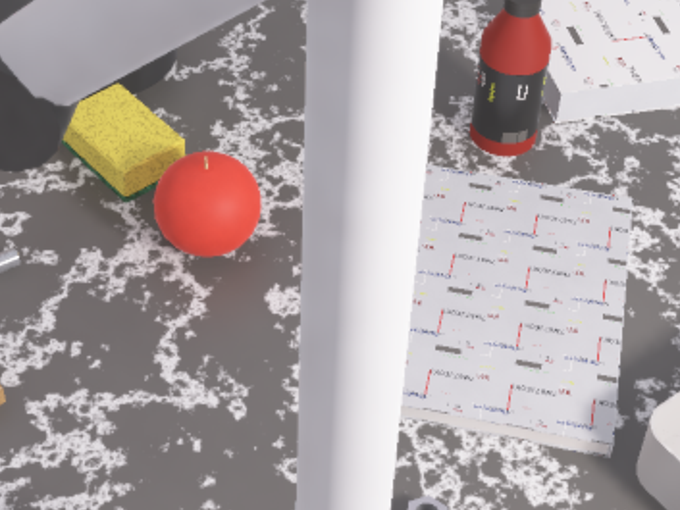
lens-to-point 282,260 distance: 1.093 metres
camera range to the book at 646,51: 1.233 metres
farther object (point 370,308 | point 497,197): Point 497,197
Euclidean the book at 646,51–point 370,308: 0.765 metres
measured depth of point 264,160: 1.171 metres
